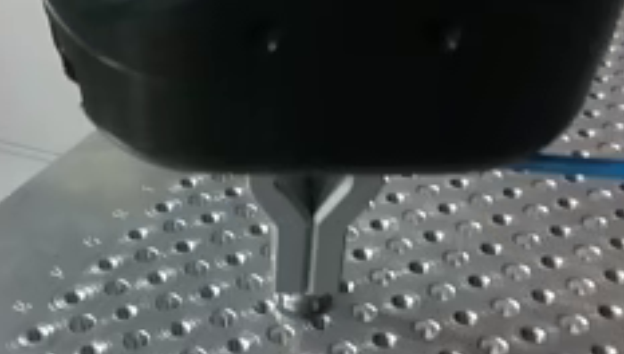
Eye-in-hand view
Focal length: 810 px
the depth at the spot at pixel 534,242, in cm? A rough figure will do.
Roughly 30 centimetres from the viewpoint.
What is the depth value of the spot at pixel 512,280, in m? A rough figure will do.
Maybe 0.28 metres.
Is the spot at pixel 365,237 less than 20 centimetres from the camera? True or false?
false
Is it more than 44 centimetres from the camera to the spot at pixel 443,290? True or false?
false
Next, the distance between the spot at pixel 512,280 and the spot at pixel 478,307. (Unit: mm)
Close to 20 millimetres.
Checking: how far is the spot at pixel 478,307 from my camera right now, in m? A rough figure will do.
Roughly 0.26 metres from the viewpoint.
